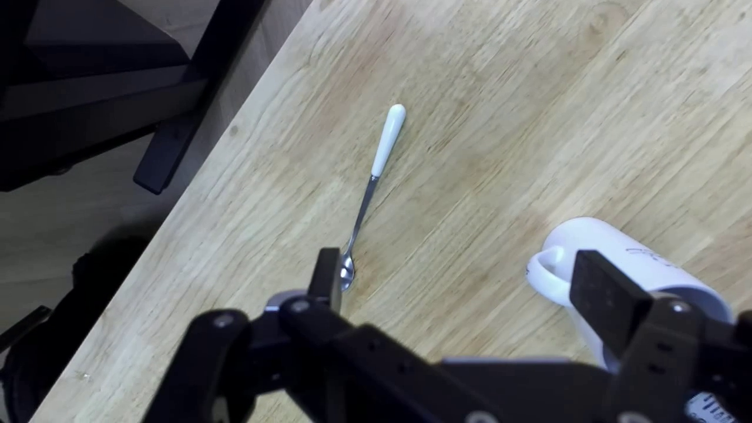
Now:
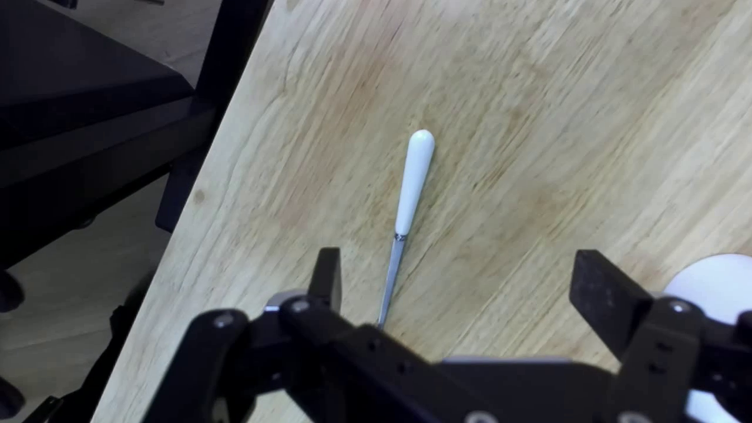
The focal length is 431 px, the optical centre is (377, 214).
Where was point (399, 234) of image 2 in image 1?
[373, 175]
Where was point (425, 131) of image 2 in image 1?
[400, 105]
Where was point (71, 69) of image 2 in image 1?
[87, 22]
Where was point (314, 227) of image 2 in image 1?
[314, 164]
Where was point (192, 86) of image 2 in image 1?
[189, 55]
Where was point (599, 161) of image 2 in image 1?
[511, 142]
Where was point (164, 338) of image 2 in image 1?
[185, 238]
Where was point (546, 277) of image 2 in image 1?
[469, 220]
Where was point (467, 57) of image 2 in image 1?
[434, 60]
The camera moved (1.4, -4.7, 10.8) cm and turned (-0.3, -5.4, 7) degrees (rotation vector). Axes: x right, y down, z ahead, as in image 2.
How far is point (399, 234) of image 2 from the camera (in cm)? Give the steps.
Match in image 1: (373, 175)
Lens distortion: small
With the camera's turn undone = (373, 175) rotated by (0.3, 5.4, -7) degrees = (409, 171)
Disparity in y = 171 - 234 = -63 px
Pixels from centre = 171 - 214 = -43 px
Depth = (focal length · move down - pixels from centre · move ahead) / disparity = (431 · (-4.7) - (-43) · 10.8) / (-63) = (-2025.7 - (-464.4)) / (-63) = -1561.3 / (-63) = 24.8 cm
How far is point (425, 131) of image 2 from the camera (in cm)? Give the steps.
Match in image 1: (400, 105)
Lens distortion: small
With the camera's turn undone = (400, 105) rotated by (0.3, 5.4, -7) degrees = (427, 97)
Disparity in y = 97 - 131 = -34 px
Pixels from centre = 97 - 214 = -117 px
Depth = (focal length · move down - pixels from centre · move ahead) / disparity = (431 · (-4.7) - (-117) · 10.8) / (-34) = (-2025.7 - (-1263.6)) / (-34) = -762.1 / (-34) = 22.4 cm
